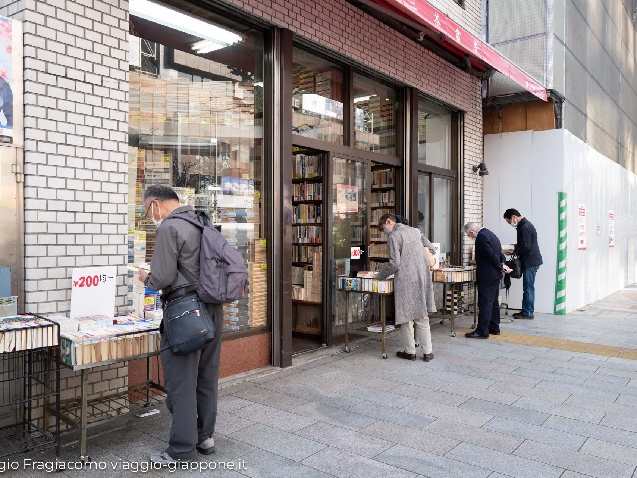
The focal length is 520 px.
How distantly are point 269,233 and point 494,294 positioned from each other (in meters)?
3.52

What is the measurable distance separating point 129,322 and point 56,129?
149cm

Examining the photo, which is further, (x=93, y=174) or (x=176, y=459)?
(x=93, y=174)

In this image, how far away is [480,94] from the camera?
33.4 ft

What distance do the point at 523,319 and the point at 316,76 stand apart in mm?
5664

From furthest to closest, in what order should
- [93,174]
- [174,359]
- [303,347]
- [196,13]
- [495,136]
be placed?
[495,136]
[303,347]
[196,13]
[93,174]
[174,359]

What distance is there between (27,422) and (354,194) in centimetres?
494

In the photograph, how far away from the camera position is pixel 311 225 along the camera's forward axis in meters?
7.30

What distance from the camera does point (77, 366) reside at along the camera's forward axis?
314cm

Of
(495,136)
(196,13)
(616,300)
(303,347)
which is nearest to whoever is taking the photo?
(196,13)

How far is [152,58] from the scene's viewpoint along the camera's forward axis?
4749 millimetres

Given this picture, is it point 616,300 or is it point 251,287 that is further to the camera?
point 616,300

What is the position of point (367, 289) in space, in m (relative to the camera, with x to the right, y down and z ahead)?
(0.61, 0.62, 6.36)

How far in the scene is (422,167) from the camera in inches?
337

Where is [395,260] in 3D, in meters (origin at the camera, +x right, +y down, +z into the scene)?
(0.88, 0.25, 5.91)

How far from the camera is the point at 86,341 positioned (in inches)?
125

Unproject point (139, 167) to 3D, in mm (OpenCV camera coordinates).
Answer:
(-1607, -642, 4603)

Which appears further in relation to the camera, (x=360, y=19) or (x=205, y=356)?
(x=360, y=19)

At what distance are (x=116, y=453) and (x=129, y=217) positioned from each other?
196 centimetres

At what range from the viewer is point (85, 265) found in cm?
383

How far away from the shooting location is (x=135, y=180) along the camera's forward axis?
180 inches

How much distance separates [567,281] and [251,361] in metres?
6.90

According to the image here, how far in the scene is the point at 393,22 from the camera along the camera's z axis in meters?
7.46
